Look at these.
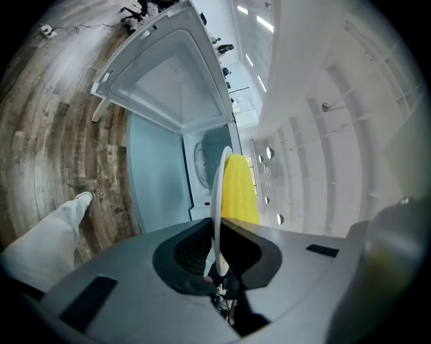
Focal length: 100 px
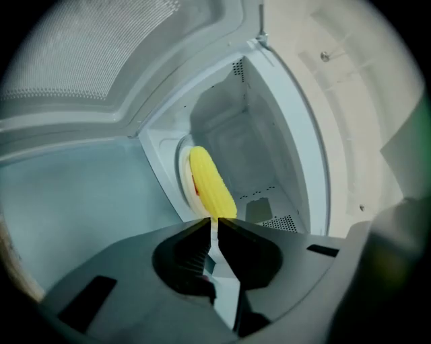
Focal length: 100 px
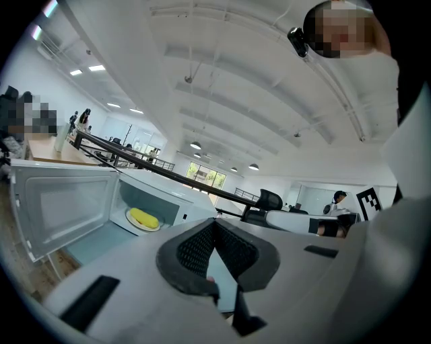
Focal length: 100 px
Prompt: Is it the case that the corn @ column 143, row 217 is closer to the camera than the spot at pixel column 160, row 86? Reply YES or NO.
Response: YES

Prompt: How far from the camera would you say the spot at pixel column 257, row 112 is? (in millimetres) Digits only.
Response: 3201

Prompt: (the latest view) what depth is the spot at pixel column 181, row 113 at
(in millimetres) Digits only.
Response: 4565

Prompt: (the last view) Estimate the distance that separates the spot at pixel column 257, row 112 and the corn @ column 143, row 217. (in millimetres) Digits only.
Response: 4071

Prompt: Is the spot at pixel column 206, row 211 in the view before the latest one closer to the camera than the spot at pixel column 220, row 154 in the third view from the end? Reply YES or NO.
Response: YES

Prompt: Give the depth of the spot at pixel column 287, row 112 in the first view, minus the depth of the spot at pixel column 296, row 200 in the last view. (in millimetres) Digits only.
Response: -1349

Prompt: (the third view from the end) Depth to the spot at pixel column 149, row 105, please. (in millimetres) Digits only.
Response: 215

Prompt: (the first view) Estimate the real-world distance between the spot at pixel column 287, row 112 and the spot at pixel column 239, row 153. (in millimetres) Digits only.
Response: 4804

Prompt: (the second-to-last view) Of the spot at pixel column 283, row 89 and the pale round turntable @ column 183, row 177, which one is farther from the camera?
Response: pale round turntable @ column 183, row 177

